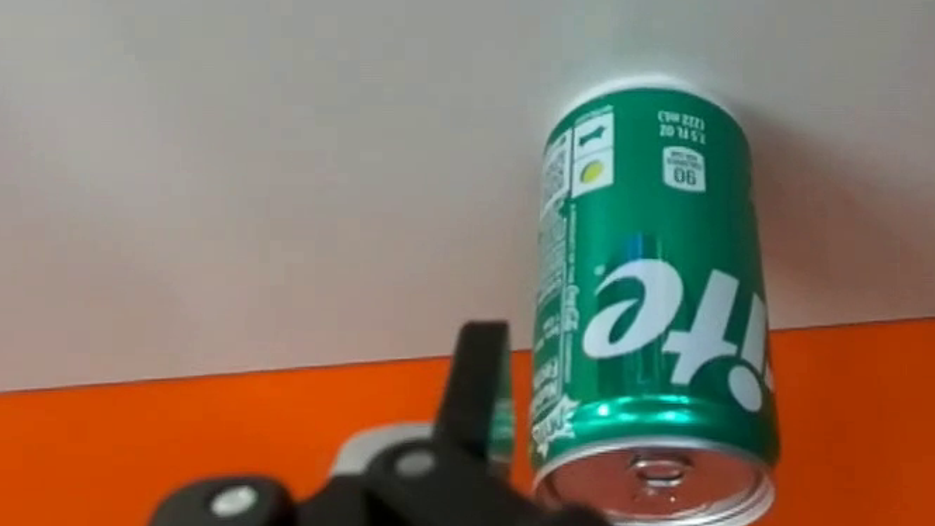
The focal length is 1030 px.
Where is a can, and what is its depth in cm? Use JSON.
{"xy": [650, 408], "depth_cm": 20.6}
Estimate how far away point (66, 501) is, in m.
0.363
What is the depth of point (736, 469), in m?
0.210
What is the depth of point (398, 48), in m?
0.256
